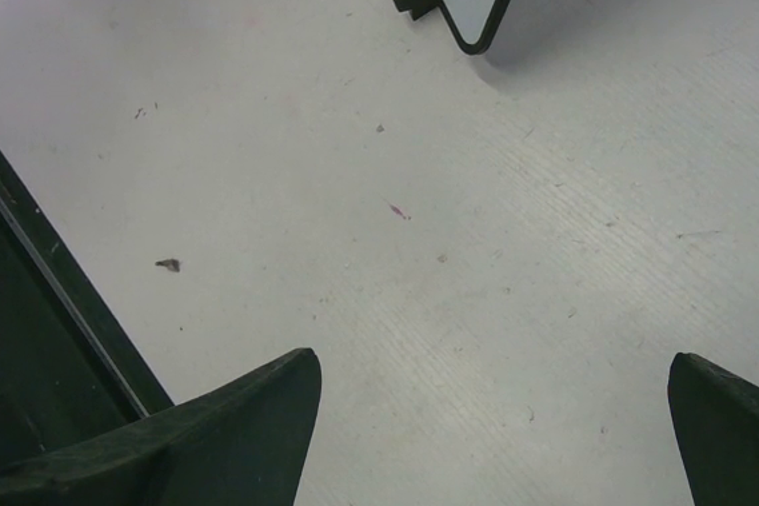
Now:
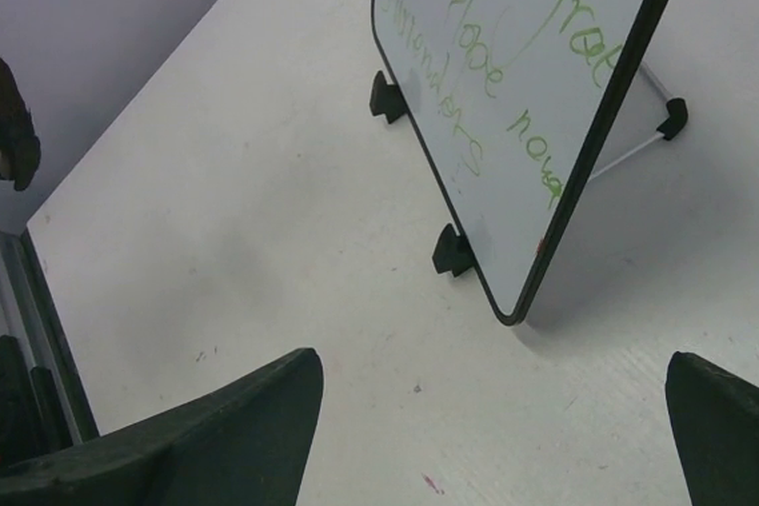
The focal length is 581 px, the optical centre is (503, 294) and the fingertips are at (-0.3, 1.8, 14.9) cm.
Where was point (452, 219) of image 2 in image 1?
out of view
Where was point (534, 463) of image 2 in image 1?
[495, 186]
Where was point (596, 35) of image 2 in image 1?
out of view
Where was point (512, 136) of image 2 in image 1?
out of view
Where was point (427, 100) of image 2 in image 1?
out of view
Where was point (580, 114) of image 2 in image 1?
out of view
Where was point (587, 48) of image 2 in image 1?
out of view
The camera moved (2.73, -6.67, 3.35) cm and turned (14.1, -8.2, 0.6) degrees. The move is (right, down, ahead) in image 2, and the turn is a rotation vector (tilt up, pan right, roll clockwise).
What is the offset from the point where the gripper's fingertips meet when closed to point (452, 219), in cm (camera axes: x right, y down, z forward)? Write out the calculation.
In image 1: out of view, so can't triangulate
Depth by eye: about 38.2 cm
Right of the camera = (x - centre x) * depth / focal length = (452 - 503) * 38.2 / 581 = -3.4 cm
Down from the camera = (y - centre y) * depth / focal length = (219 - 294) * 38.2 / 581 = -4.9 cm
Offset = (right, down, depth) - fingertips = (-3.4, -4.9, 38.2) - (-0.3, 1.8, 14.9) = (-3.1, -6.7, 23.3) cm
Between the fingers? no
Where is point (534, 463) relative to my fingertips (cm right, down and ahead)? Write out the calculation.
In image 1: (495, 186)
Lens distortion: small
Without the rotation = (495, 186) rotated by (-14.1, 8.2, -0.6) degrees = (578, 330)
Parallax in y = 330 - 463 = -133 px
Pixels from centre = 330 - 294 = 36 px
Depth = (focal length * move down - pixels from centre * move ahead) / parallax = (581 * (-6.67) - 36 * 3.35) / (-133) = (-3875.27 - 120.6) / (-133) = -3995.87 / (-133) = 30.0 cm
Right of the camera = (x - centre x) * depth / focal length = (534 - 503) * 30.0 / 581 = 1.6 cm
Down from the camera = (y - centre y) * depth / focal length = (463 - 294) * 30.0 / 581 = 8.7 cm
Offset = (right, down, depth) - fingertips = (1.6, 8.7, 30.0) - (-0.3, 1.8, 14.9) = (1.9, 6.9, 15.1) cm
Between the fingers? no
